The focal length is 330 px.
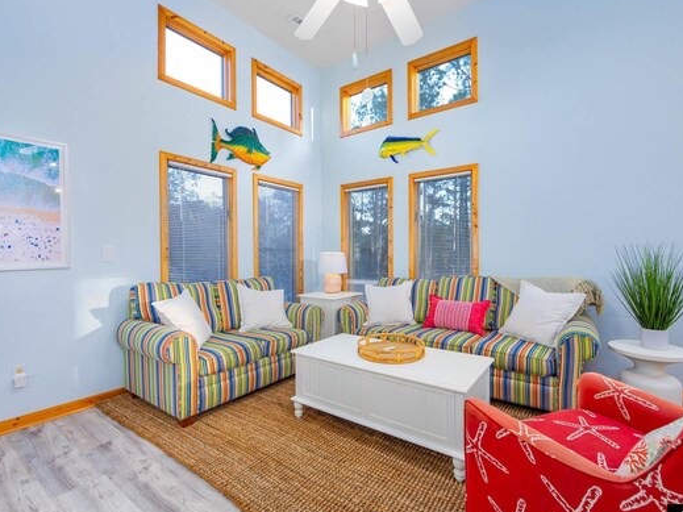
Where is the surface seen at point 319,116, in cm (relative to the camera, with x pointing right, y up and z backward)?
(-31, 200, -480)

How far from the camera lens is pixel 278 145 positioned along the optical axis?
4.24 metres

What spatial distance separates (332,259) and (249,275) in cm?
99

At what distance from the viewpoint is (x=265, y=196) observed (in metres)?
4.17

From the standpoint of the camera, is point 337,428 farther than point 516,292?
No

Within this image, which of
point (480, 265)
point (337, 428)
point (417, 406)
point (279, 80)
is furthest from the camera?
point (279, 80)

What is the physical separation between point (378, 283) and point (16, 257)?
310 centimetres

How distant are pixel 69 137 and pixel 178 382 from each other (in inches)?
80.2

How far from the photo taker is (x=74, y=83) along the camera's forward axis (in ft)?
8.66

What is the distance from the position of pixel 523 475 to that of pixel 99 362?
308 centimetres

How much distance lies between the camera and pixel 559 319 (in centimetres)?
251

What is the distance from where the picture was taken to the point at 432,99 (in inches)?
153

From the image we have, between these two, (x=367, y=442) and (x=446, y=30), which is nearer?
(x=367, y=442)

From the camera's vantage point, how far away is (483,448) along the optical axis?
1.17 metres

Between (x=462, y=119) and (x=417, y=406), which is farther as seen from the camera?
(x=462, y=119)

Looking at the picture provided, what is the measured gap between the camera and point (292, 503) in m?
1.61

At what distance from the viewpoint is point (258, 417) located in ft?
8.02

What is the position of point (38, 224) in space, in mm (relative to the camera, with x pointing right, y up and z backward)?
(-2165, 226, -2470)

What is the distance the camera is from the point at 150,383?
258cm

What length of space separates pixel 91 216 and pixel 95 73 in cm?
116

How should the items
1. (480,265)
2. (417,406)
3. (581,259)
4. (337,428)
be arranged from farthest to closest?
(480,265), (581,259), (337,428), (417,406)

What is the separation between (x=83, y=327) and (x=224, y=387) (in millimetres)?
1226

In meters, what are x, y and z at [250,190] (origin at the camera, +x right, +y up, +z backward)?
(-1.04, 0.76, -3.92)
